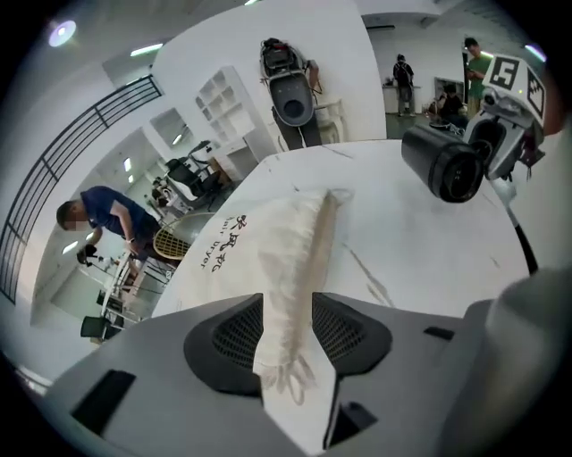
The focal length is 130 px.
What's the depth of the spot at pixel (x=214, y=169) in this frame?
2.552 metres

the depth at the spot at pixel (x=383, y=237)?
0.162 metres

What depth would a depth sensor at the camera report for the spot at pixel (x=324, y=220)?
0.188 metres

Find how much deeper the spot at pixel (x=385, y=197) is than the spot at pixel (x=407, y=235) in this image.
0.052 metres

Measure the spot at pixel (x=180, y=146) to the spot at pixel (x=385, y=197), straight line.
8.242 metres

How far does the camera sit from the spot at pixel (x=263, y=128)?
2.050 metres

Please give distance of the spot at pixel (x=263, y=128) from the spot at pixel (x=407, y=235).
2.661 metres

